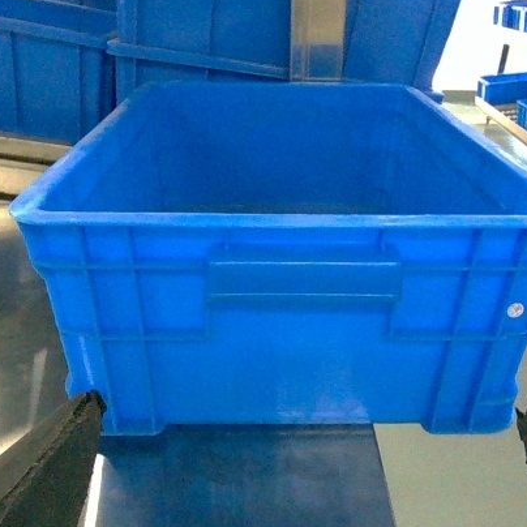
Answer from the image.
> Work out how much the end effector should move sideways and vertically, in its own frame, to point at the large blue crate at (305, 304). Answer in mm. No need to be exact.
right: 15, down: 93
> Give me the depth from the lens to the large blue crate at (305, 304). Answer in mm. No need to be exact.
311
